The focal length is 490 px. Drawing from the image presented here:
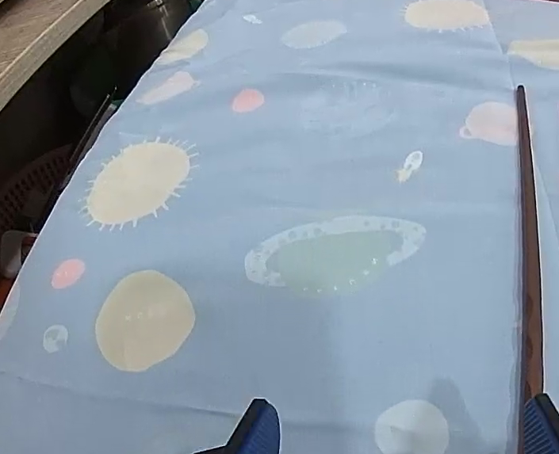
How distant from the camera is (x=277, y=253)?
0.691 ft

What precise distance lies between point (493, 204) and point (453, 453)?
112 mm

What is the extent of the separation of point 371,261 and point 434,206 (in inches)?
1.56

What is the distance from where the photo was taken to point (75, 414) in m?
0.182

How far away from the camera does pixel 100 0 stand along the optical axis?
0.345 metres

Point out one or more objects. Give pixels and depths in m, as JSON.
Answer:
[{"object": "brown chopstick", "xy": [530, 301], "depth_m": 0.166}]

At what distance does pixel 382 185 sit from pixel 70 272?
0.161m

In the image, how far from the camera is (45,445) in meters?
0.176

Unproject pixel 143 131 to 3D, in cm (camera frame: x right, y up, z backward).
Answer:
(-8.7, 6.0, -29.6)

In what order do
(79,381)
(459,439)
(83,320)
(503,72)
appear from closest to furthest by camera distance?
(459,439) → (79,381) → (83,320) → (503,72)

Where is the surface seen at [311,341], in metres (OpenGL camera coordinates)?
(0.011, -0.043, -0.180)

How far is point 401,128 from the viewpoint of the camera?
9.67 inches

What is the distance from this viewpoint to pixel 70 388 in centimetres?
19.1

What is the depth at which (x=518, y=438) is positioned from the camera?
5.38 inches

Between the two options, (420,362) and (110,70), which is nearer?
(420,362)

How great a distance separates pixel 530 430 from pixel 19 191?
707mm

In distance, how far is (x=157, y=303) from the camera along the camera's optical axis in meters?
0.209
